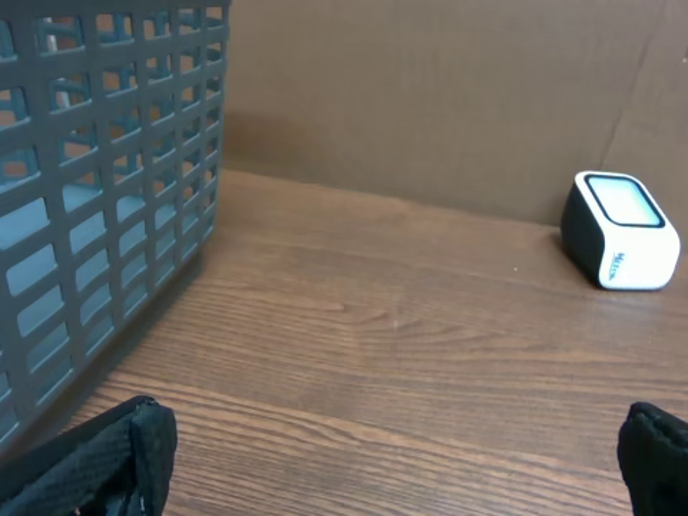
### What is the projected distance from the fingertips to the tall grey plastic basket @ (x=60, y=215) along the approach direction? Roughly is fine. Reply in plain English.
The axial distance from the jaws to the tall grey plastic basket @ (x=60, y=215) is 12 centimetres.

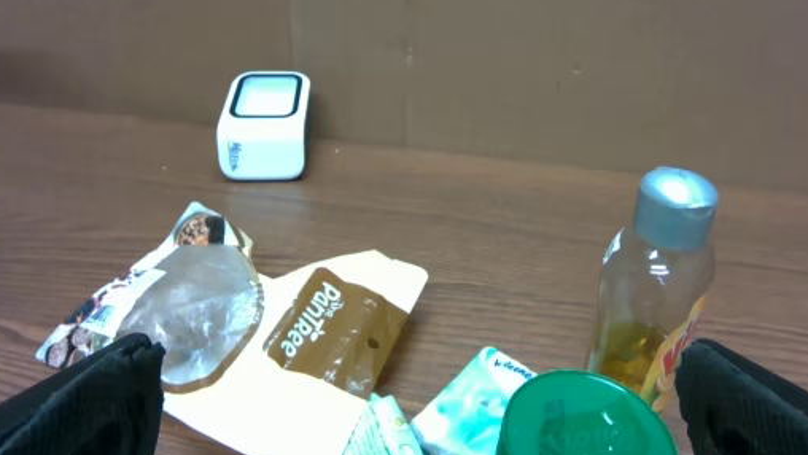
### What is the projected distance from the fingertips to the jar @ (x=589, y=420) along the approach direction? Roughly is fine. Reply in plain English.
The axial distance from the jaws to the jar @ (x=589, y=420) is 7 centimetres.

